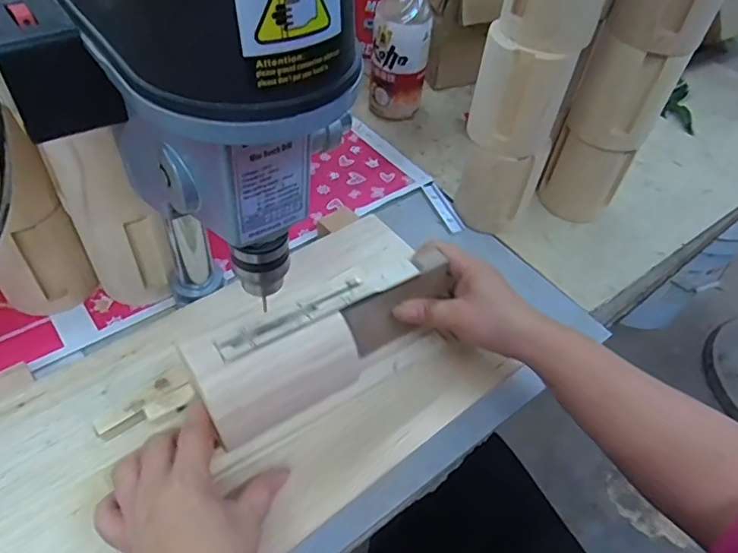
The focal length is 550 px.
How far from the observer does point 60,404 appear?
0.395m

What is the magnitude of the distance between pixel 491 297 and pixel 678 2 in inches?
11.03

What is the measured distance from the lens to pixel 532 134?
50.0 centimetres

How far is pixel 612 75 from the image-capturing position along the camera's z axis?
0.486m

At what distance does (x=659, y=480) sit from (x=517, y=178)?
294 mm

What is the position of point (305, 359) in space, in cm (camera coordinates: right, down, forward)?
(-4.1, 5.4, 35.1)

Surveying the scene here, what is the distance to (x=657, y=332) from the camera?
54.94 inches

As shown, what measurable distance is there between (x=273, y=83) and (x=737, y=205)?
0.687m

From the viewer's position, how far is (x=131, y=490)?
1.066ft

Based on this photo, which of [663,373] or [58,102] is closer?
[58,102]

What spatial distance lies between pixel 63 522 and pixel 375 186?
0.434 m

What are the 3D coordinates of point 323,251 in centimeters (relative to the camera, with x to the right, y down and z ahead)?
(-4.2, -2.4, 50.6)

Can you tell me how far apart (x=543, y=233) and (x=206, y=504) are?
447 millimetres

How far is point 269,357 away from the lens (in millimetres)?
340

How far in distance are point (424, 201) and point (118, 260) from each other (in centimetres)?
32.4

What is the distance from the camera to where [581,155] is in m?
0.555

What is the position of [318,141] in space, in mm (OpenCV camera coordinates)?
(-27, -73, 295)

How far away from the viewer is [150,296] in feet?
1.621

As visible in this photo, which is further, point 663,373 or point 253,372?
point 663,373

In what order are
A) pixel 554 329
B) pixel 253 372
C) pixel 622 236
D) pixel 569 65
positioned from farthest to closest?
pixel 622 236
pixel 569 65
pixel 554 329
pixel 253 372

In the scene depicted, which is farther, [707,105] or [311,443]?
[707,105]

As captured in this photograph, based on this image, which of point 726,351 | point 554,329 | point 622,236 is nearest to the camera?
point 554,329

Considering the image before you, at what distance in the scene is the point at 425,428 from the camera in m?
0.408
